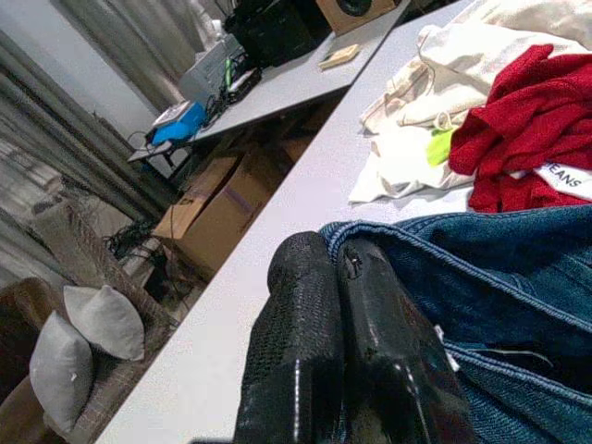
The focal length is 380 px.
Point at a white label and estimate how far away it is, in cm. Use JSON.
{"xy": [566, 177], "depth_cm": 30.1}
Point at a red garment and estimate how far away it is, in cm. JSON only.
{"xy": [518, 121], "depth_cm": 30.8}
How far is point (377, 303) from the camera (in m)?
0.065
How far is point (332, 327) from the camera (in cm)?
6.2
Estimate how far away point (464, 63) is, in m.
0.430
